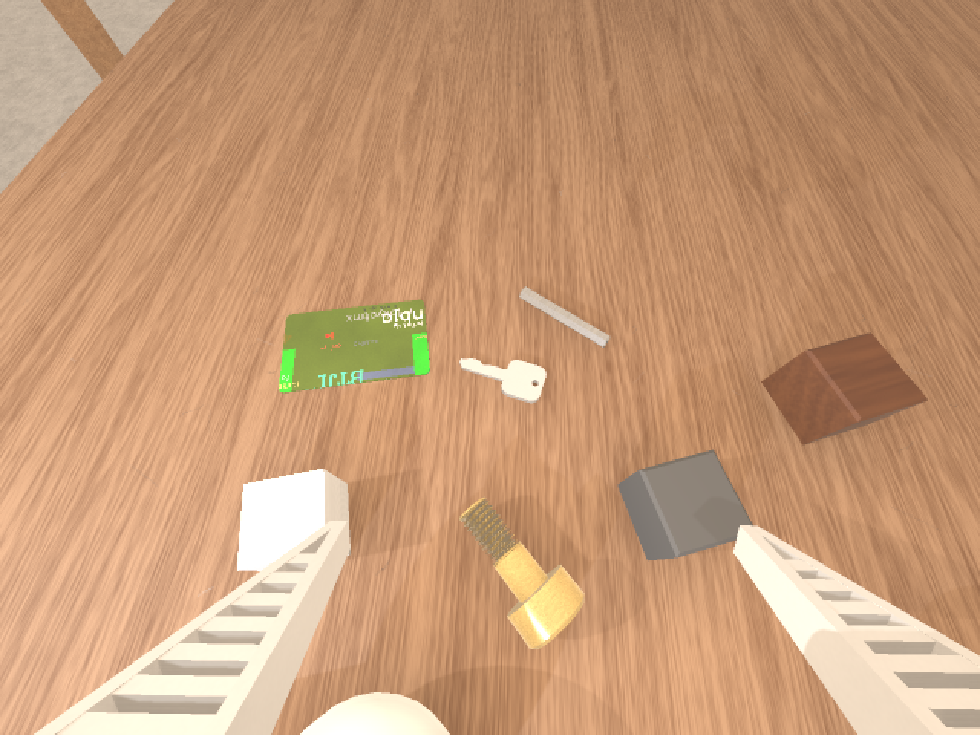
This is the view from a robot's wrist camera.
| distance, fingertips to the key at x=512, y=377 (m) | 0.146 |
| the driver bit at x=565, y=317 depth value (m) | 0.243 |
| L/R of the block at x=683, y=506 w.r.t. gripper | right |
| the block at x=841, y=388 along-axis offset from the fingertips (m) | 0.107 |
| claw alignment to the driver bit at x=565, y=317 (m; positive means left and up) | (-0.033, 0.013) |
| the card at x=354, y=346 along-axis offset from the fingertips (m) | 0.162 |
